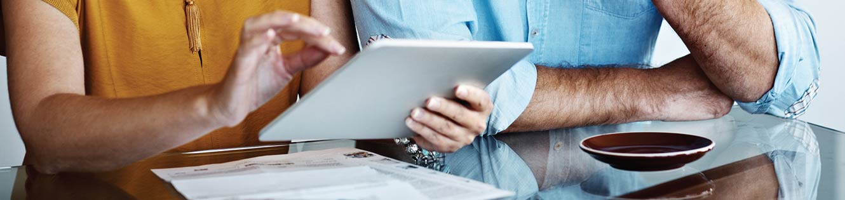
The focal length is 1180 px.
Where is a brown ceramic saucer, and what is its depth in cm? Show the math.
Location: (647, 150)
Edges: (581, 146), (712, 148)
Span in the image = √((712 - 581)² + (148 - 146)²) = 131 px
Physical span ≈ 14.0 cm
Distance = focal length · physical span / span in the image = 1180 · 14.0 / 131 = 126.1 cm
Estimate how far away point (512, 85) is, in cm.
150.7
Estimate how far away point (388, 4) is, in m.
1.52
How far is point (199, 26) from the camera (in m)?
1.53
